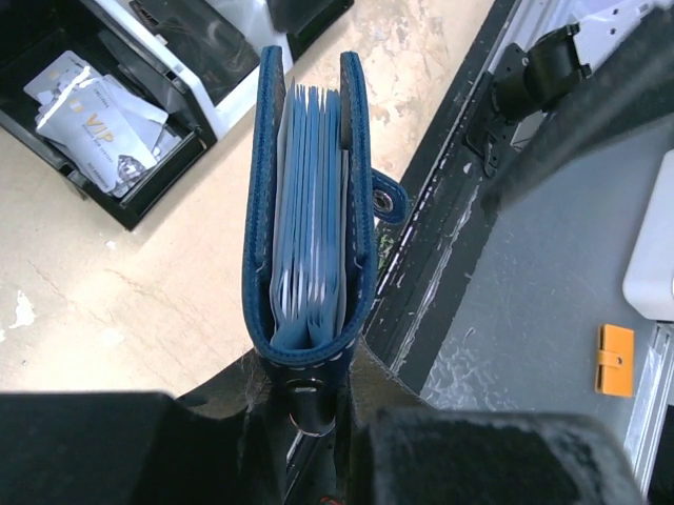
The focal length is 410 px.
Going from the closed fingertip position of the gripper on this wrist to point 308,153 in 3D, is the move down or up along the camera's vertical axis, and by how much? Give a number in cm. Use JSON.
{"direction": "up", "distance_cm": 4.8}

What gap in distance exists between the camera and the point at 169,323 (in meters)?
0.391

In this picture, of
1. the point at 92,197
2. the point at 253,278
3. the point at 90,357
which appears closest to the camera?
the point at 253,278

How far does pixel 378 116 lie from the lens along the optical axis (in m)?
0.513

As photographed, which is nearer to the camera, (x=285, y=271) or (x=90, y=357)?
(x=285, y=271)

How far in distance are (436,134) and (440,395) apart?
34.0cm

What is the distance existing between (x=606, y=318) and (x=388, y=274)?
1.345 feet

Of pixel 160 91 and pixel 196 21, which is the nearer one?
pixel 160 91

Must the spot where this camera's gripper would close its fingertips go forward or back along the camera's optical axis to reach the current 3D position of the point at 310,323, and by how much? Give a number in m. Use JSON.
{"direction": "back", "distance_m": 0.065}

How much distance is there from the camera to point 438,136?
55.3 centimetres

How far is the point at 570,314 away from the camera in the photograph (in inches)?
24.38

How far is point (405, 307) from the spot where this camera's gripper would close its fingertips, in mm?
364

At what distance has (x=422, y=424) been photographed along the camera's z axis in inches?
1.27

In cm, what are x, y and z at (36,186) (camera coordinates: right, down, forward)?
(-26.9, -6.1, 35.5)

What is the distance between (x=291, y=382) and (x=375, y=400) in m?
0.019

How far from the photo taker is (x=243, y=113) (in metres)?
0.408

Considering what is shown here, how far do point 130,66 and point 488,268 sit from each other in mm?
473

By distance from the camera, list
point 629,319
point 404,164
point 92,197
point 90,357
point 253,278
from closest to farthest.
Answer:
point 253,278
point 92,197
point 90,357
point 404,164
point 629,319

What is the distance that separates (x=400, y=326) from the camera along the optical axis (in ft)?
1.621

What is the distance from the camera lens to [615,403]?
64.7cm

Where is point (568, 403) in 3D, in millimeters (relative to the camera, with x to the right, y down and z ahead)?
(334, 218, 600)

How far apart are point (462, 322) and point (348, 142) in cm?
47.8

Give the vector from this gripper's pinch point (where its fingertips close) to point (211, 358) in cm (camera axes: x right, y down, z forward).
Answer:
(-12.2, 7.6, 25.7)

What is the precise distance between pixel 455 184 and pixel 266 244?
0.504 metres

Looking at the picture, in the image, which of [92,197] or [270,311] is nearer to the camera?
[270,311]

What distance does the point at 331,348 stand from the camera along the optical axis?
0.081 meters

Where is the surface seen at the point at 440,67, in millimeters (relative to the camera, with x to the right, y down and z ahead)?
(137, -261, 565)
